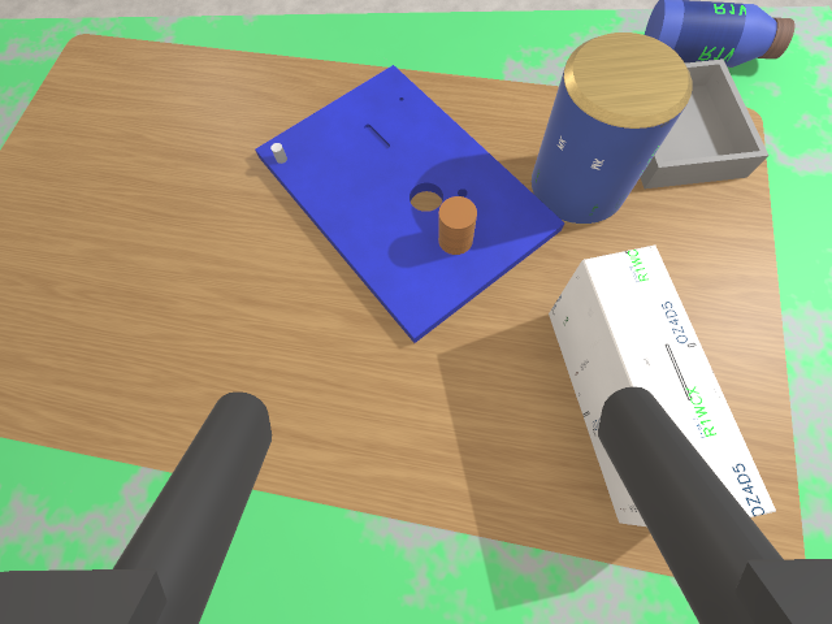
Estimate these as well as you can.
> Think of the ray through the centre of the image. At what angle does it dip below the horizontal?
68 degrees.
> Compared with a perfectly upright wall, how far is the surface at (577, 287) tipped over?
0 degrees.
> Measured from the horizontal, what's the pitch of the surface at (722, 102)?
89 degrees.
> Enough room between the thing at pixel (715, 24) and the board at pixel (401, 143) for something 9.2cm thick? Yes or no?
Yes.
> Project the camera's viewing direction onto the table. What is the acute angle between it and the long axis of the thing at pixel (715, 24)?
77 degrees.
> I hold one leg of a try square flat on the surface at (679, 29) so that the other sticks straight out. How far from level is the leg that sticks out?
43 degrees.
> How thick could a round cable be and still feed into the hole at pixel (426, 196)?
2.7cm.
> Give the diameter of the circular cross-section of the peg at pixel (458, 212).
2.6cm.
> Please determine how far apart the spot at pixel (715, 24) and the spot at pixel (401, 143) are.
27.1cm.
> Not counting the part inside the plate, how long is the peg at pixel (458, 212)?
3.6cm.
